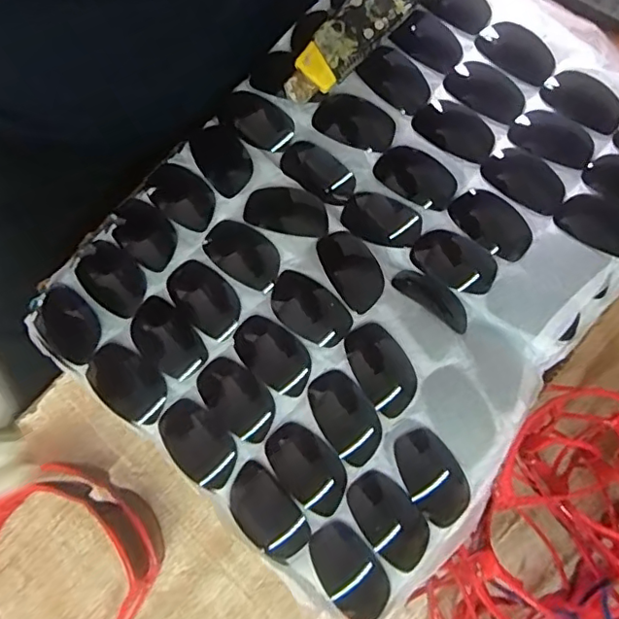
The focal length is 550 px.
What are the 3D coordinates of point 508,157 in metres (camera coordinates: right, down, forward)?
(0.141, -0.108, 0.361)

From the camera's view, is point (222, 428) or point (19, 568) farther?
point (19, 568)

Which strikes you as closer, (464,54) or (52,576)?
(464,54)

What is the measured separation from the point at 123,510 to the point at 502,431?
288mm

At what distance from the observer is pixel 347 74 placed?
0.351 m

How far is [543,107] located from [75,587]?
50.0cm

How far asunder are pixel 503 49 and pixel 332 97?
0.135m

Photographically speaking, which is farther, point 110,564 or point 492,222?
point 110,564

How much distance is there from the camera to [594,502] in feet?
1.410

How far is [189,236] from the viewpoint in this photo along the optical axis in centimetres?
36.9

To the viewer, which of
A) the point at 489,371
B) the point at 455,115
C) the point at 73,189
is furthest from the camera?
the point at 73,189

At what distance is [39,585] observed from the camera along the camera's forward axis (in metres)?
0.491

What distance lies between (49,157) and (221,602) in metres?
0.367

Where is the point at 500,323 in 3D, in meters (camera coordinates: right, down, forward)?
(0.124, 0.006, 0.345)

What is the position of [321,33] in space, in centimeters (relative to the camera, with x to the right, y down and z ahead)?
(0.9, -18.4, 34.0)

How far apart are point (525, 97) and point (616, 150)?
0.229 ft

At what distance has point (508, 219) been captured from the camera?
36.8 centimetres

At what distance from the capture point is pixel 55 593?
49.0 centimetres

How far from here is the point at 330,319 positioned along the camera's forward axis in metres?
0.374

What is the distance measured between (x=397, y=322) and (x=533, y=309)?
0.284ft

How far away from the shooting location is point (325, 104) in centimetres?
36.3

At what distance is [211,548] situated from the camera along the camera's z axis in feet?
1.552

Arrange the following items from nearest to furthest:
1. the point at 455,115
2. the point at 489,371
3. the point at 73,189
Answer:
the point at 489,371 < the point at 455,115 < the point at 73,189
